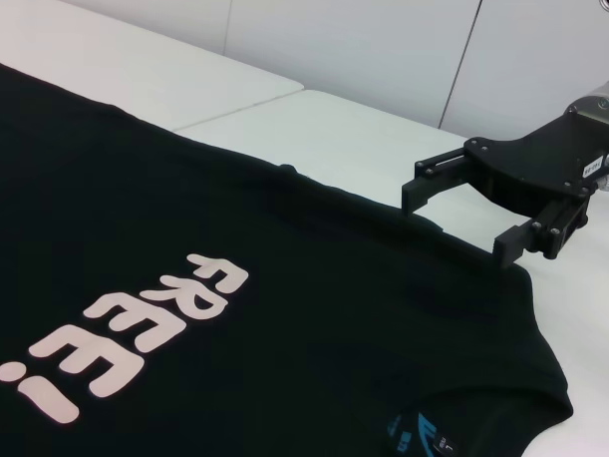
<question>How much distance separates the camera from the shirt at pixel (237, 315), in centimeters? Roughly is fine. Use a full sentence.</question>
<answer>In camera coordinates, the shirt at pixel (237, 315) has a depth of 37 cm.</answer>
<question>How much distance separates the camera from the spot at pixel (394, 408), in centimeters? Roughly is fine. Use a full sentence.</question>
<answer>In camera coordinates, the spot at pixel (394, 408) has a depth of 33 cm.</answer>
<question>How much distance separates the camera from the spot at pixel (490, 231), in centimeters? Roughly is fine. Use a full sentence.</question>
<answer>In camera coordinates, the spot at pixel (490, 231) has a depth of 58 cm.</answer>
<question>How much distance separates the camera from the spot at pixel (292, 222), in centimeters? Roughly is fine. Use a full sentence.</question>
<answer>In camera coordinates, the spot at pixel (292, 222) has a depth of 49 cm.</answer>
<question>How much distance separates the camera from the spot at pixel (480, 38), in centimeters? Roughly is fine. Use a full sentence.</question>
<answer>In camera coordinates, the spot at pixel (480, 38) has a depth of 84 cm.</answer>
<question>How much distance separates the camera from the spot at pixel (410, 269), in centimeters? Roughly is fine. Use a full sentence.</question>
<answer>In camera coordinates, the spot at pixel (410, 269) has a depth of 46 cm.</answer>
